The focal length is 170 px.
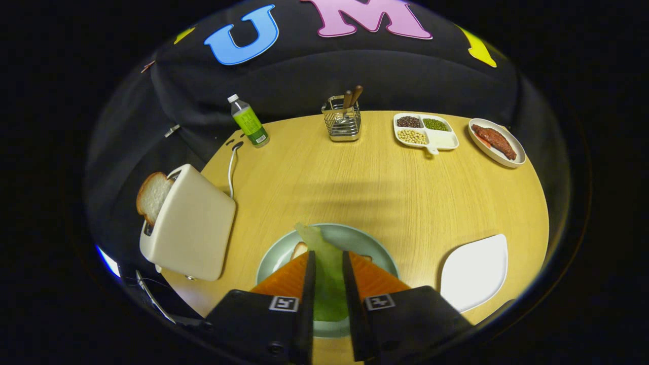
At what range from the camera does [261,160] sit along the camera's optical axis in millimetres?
454

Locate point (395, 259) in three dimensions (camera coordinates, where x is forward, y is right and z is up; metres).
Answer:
(0.206, 0.095, -0.115)

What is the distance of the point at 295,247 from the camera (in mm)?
229

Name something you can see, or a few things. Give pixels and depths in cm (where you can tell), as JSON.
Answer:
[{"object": "worktop", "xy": [396, 187], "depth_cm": 28.8}, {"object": "white tray", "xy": [476, 271]}, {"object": "leafy greens", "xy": [327, 268]}, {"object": "green plate", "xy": [377, 248], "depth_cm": 20.5}, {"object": "bread slice", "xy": [152, 195]}, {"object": "toaster", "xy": [190, 225], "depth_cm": 20.7}]

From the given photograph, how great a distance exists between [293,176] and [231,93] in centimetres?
56.8

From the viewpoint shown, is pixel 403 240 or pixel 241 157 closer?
pixel 403 240

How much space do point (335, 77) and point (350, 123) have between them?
10.18 inches

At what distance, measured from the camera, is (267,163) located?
1.430ft

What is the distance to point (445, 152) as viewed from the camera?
1.031ft

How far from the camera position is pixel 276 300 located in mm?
64

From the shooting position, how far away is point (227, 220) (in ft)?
0.98

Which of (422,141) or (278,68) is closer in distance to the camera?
(422,141)

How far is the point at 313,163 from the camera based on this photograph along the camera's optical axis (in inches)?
15.17

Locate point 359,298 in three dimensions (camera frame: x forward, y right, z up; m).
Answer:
(0.073, 0.017, -0.071)

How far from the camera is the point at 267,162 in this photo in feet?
1.44

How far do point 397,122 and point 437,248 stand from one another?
1.243 feet

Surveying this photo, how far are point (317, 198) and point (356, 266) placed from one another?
8.21 inches

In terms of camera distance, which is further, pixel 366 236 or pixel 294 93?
pixel 294 93
